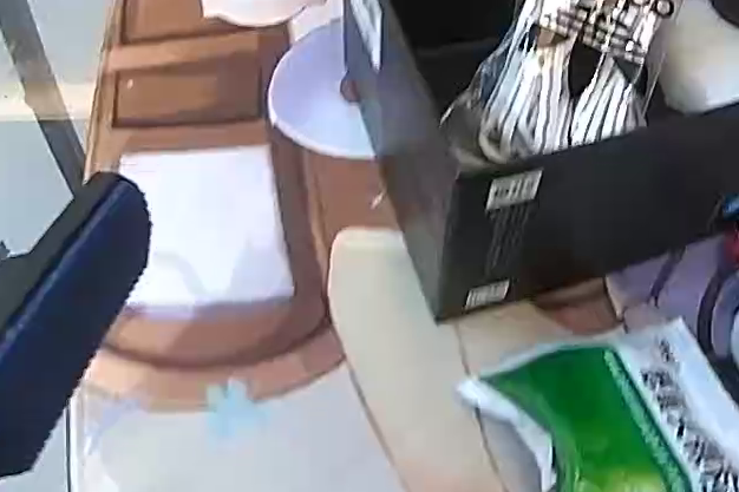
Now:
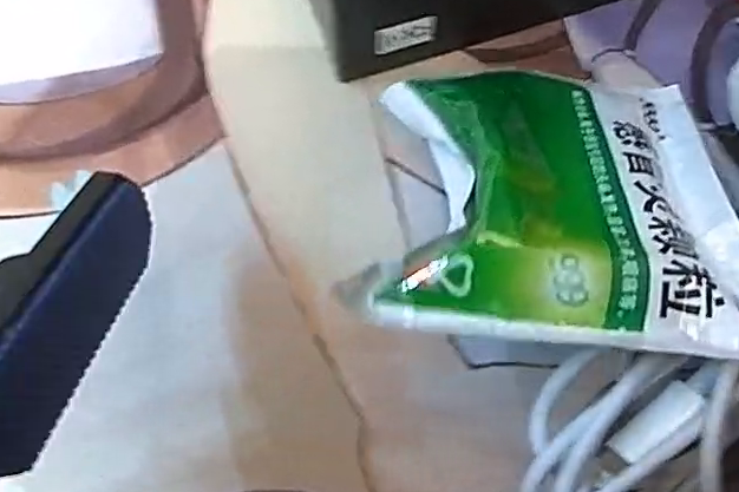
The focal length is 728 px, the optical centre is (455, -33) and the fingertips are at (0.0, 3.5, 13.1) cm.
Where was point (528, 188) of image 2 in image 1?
[595, 449]
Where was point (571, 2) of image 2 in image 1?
[611, 265]
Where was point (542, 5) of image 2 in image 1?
[589, 269]
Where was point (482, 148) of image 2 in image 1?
[554, 424]
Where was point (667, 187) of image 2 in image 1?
[692, 414]
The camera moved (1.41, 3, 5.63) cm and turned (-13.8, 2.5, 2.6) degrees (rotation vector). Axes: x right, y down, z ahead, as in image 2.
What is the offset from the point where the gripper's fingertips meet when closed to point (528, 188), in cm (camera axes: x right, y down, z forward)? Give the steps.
In image 1: (595, 449)
Lens distortion: too large to triangulate
Depth ≈ 11.4 cm
Right of the camera ≈ 1.2 cm
Down from the camera ≈ 3.6 cm
Offset = (right, down, depth) - fingertips = (1.2, 3.6, 11.4) - (0.0, 3.5, 13.1) = (1.2, 0.1, -1.7) cm
Between the fingers? yes
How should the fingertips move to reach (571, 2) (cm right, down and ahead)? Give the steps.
In image 1: (611, 265)
Lens distortion: too large to triangulate
Depth ≈ 17.2 cm
Right of the camera = (x - centre x) * depth / focal length = (571 - 455) * 17.2 / 728 = 2.7 cm
Down from the camera = (y - centre y) * depth / focal length = (2 - (-33)) * 17.2 / 728 = 0.8 cm
Offset = (right, down, depth) - fingertips = (2.7, 0.8, 17.2) - (0.0, 3.5, 13.1) = (2.7, -2.7, 4.1) cm
Between the fingers? no
